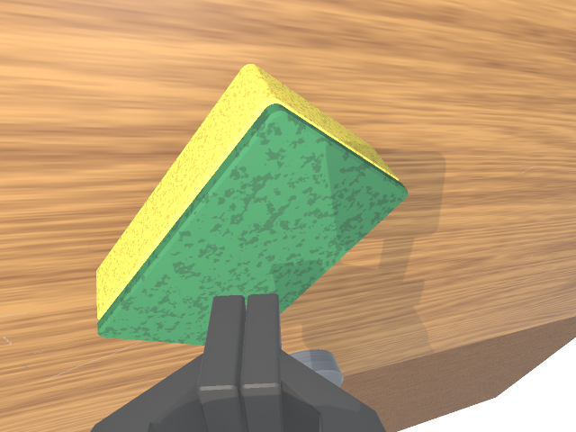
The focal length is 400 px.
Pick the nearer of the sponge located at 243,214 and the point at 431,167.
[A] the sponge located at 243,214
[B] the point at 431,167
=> [A] the sponge located at 243,214
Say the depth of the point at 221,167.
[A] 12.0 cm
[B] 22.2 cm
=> [A] 12.0 cm
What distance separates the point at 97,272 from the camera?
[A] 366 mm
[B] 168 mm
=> [B] 168 mm
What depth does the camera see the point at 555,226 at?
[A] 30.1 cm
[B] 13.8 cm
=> [A] 30.1 cm
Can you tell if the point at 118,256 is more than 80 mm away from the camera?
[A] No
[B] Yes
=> [B] Yes
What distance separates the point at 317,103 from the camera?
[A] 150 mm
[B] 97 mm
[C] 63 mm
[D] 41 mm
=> [A] 150 mm
